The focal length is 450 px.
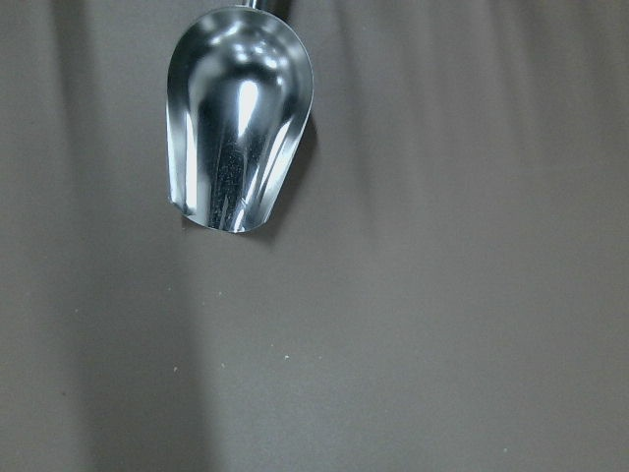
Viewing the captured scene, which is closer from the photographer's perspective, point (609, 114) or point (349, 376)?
point (349, 376)

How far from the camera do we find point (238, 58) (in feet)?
1.007

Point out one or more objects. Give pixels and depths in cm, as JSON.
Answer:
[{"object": "metal scoop", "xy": [239, 119], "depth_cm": 31.1}]

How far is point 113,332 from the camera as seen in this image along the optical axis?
1.075 feet

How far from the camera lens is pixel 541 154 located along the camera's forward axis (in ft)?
1.169

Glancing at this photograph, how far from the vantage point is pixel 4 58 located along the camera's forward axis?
0.327m

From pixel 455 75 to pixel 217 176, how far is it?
19.9cm

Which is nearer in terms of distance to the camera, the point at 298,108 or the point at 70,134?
the point at 298,108

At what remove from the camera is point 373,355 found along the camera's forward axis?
0.342 meters

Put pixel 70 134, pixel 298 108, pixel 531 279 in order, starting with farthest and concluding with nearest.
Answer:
pixel 531 279 → pixel 70 134 → pixel 298 108

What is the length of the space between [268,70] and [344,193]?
103mm

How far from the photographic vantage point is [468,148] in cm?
35.2

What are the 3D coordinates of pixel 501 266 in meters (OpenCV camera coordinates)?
(0.144, 0.025, 0.351)

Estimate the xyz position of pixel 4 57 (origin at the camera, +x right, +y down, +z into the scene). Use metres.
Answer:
(-0.225, -0.128, 0.327)

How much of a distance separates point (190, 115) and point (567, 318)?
32.0 centimetres

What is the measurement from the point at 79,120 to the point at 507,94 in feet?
1.063

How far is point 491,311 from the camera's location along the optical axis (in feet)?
1.148

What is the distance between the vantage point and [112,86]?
332 mm
